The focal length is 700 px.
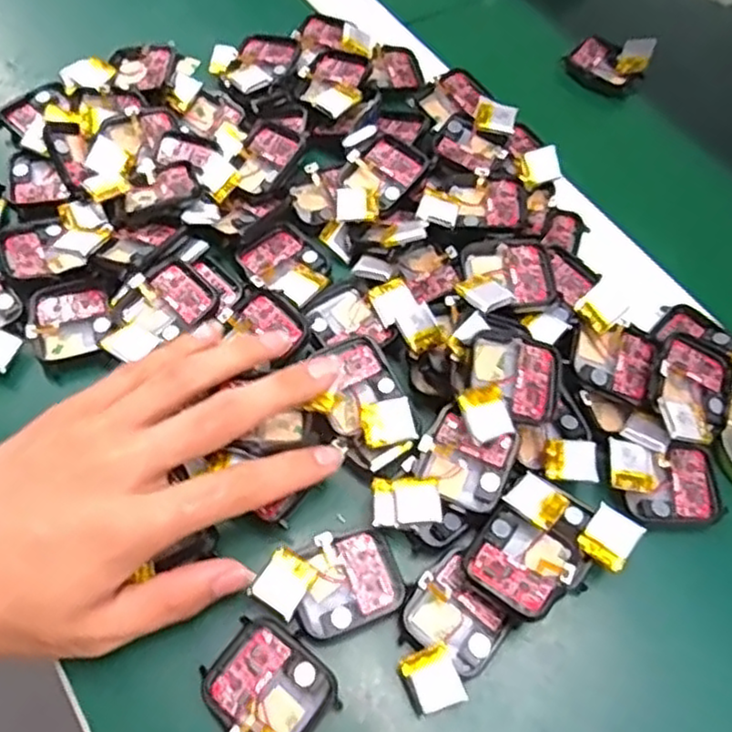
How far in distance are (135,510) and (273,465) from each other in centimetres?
5.4

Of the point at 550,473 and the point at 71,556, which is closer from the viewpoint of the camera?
the point at 71,556

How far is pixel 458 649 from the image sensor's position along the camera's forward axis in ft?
0.888

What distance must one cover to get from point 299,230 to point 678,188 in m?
0.262

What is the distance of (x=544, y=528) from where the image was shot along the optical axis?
27.4 centimetres

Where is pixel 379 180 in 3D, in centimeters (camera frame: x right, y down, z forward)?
(0.7, -9.8, 36.7)

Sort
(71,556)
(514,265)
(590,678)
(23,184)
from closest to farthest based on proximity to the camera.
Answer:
(71,556) → (590,678) → (514,265) → (23,184)

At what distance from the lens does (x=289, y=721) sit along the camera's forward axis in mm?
258

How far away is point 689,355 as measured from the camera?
319 mm

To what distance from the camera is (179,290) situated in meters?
0.324

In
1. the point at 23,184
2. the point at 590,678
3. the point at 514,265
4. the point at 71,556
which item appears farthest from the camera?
the point at 23,184

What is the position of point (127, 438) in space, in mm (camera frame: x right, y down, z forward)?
(-89, 27, 260)

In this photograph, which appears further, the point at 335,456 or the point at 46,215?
the point at 46,215

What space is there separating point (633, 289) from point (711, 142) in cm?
53.2

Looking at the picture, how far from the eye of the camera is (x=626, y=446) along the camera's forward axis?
30.3 centimetres

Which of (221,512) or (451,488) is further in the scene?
(451,488)

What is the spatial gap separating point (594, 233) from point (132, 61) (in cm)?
28.2

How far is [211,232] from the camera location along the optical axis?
0.348 metres

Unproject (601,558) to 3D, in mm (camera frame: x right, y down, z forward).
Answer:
(94, 77, 278)

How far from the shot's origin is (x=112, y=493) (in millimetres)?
250

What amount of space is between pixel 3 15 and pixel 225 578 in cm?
40.6

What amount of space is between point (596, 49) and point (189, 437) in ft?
1.232

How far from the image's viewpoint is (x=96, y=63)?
1.303 ft
